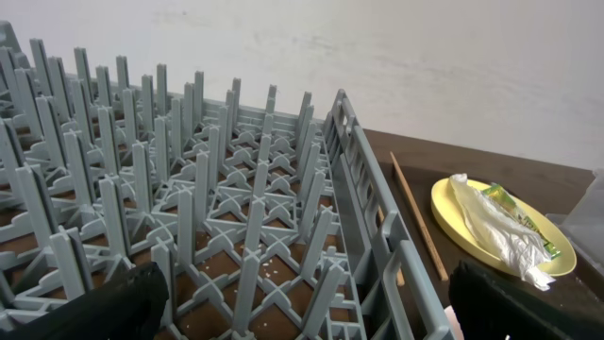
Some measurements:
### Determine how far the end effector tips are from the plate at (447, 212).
approx. 15.4 in

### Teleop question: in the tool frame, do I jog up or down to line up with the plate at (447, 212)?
down

